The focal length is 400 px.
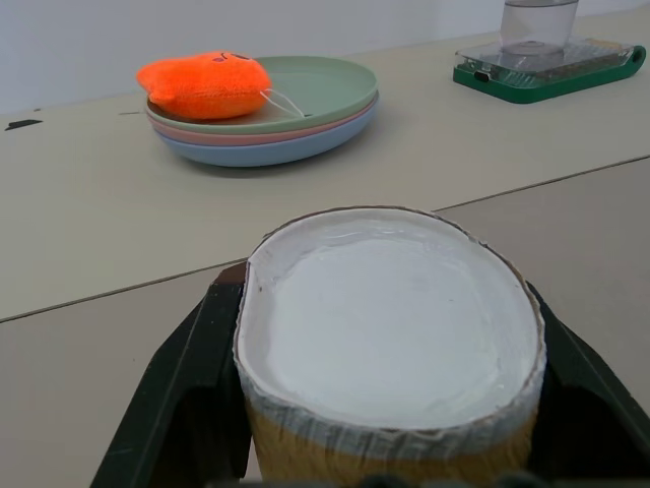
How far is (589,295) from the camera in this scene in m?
0.175

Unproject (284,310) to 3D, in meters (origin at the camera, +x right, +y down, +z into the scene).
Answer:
(-0.007, 0.012, 0.069)

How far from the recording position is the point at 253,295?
0.071 metres

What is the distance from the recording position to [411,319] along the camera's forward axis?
67 millimetres

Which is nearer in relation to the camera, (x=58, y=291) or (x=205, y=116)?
(x=58, y=291)

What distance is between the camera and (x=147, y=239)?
0.241m

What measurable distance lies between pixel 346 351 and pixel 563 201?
225mm

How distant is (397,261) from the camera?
7.7 centimetres

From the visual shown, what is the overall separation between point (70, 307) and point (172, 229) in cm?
7.2

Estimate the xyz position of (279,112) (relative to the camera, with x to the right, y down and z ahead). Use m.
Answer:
(-0.039, -0.111, 0.339)

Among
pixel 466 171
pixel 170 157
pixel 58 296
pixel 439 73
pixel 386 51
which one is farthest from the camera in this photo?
pixel 386 51

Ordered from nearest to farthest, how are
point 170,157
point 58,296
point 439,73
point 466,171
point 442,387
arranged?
point 442,387
point 58,296
point 466,171
point 170,157
point 439,73

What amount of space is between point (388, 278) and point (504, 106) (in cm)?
36.8

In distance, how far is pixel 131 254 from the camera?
0.754ft

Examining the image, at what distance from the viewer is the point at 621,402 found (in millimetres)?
59

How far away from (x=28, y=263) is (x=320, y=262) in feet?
0.759

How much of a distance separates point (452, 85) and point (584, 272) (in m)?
0.314

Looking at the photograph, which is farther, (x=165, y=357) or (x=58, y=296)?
(x=58, y=296)

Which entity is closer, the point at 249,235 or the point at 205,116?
the point at 249,235

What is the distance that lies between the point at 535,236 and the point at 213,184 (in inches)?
8.24

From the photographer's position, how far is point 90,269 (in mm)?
222

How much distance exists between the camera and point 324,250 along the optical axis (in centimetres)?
8.0

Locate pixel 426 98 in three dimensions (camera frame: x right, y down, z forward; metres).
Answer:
(0.104, -0.151, 0.414)
